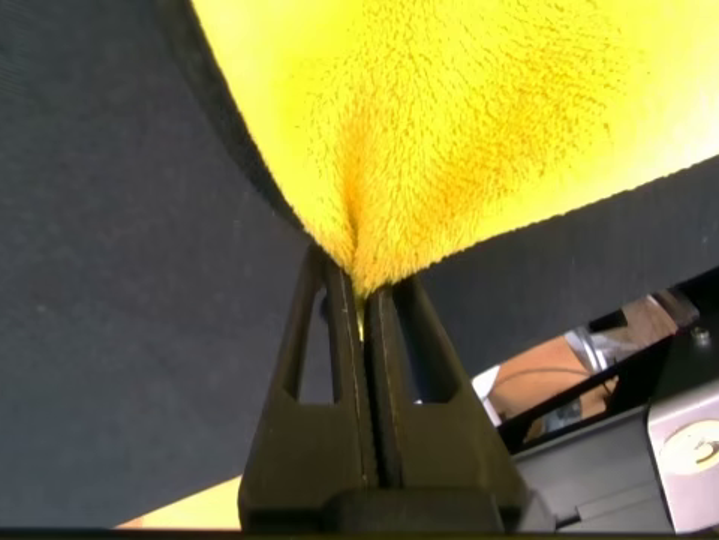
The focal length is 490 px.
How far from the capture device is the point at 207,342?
0.845ft

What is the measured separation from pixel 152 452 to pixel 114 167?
0.196 metres

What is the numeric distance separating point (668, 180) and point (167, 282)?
9.96 inches

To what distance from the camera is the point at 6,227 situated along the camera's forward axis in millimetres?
197

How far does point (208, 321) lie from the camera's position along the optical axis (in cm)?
25.0

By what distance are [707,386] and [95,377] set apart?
384 millimetres

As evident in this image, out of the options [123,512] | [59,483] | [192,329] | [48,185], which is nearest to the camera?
[48,185]

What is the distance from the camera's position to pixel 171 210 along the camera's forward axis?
0.210 m

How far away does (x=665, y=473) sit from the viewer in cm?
36.5

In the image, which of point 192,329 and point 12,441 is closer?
point 192,329

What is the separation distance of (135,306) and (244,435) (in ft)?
0.400

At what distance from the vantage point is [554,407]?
1.184ft

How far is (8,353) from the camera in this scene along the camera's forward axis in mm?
234

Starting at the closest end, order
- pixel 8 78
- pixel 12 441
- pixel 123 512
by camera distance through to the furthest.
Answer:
pixel 8 78, pixel 12 441, pixel 123 512

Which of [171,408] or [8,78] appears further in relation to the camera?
[171,408]

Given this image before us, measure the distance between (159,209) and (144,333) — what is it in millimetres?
76

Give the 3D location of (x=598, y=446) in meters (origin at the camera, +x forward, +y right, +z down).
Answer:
(0.348, 0.162, 0.120)

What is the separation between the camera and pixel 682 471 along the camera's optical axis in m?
0.367

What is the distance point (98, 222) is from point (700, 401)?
37.9cm

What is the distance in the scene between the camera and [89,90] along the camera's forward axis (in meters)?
0.174

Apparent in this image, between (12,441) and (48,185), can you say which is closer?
(48,185)

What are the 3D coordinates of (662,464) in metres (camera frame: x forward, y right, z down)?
(0.361, 0.210, 0.135)

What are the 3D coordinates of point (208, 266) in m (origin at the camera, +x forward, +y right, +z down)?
(0.230, -0.074, -0.002)
